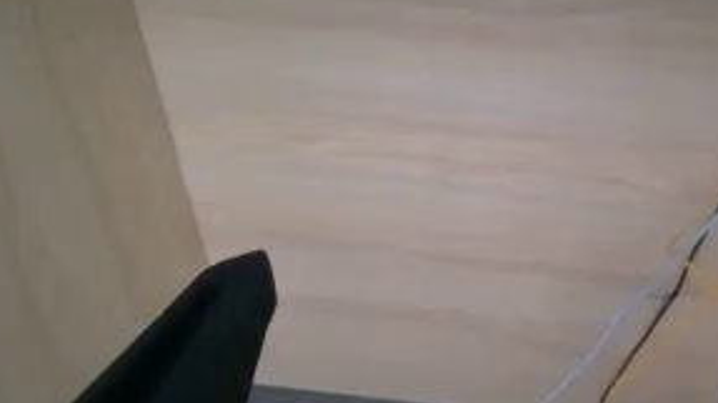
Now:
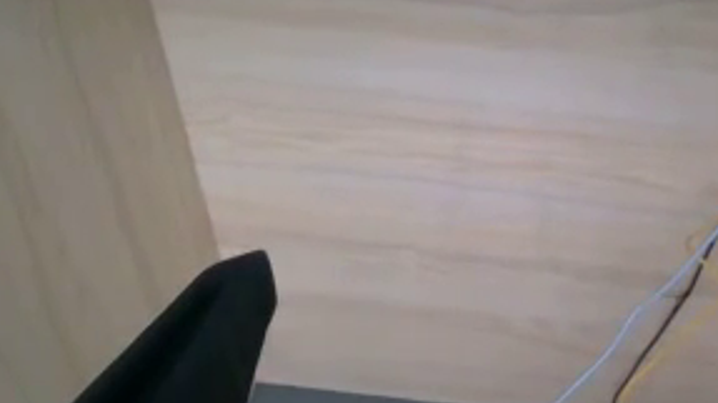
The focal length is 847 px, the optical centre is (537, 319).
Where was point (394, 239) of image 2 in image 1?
[379, 240]
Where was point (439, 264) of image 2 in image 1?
[425, 265]
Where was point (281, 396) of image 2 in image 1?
[272, 398]
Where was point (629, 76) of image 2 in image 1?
[612, 77]
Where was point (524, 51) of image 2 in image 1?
[507, 52]
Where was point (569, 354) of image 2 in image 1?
[556, 355]
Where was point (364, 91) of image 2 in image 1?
[347, 92]
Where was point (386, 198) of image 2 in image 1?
[371, 200]
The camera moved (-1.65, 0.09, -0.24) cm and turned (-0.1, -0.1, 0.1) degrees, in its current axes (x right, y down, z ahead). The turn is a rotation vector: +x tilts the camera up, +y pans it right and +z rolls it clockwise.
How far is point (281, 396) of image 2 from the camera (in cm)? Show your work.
In image 1: (272, 398)
Lens distortion: small
Without the rotation = (272, 398) rotated by (0.1, 0.1, -0.1) degrees = (274, 397)
Shift in x = 274 - 281 = -7 px, too small to triangulate
Estimated depth ≈ 137.7 cm
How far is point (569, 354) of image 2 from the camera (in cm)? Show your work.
In image 1: (556, 355)
Lens distortion: small
Without the rotation = (556, 355) rotated by (0.1, 0.1, -0.1) degrees = (558, 353)
Shift in x = 558 - 569 = -11 px
Pixels from centre = 558 - 537 = 21 px
Depth = (focal length × move right - pixels from centre × move ahead) / shift = (847 × (-1.65) - 21 × (-0.24)) / (-11) = (-1397.55 - (-5.04)) / (-11) = -1392.51 / (-11) = 126.6 cm
